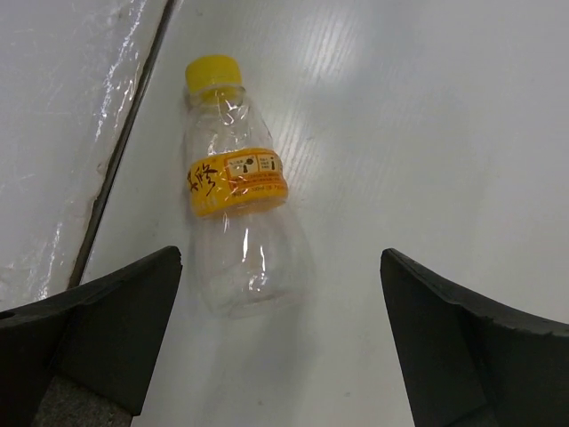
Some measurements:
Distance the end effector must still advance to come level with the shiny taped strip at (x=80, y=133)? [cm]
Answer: about 9.2 centimetres
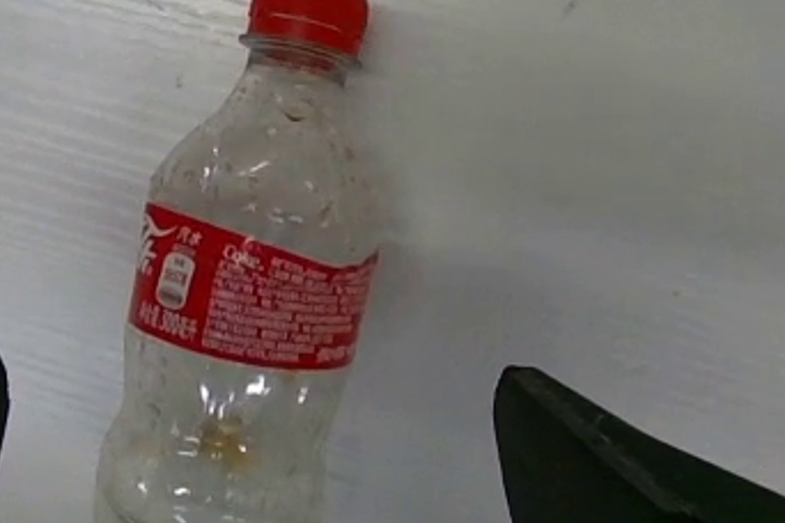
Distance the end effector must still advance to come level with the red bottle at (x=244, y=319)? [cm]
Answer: about 4.4 centimetres
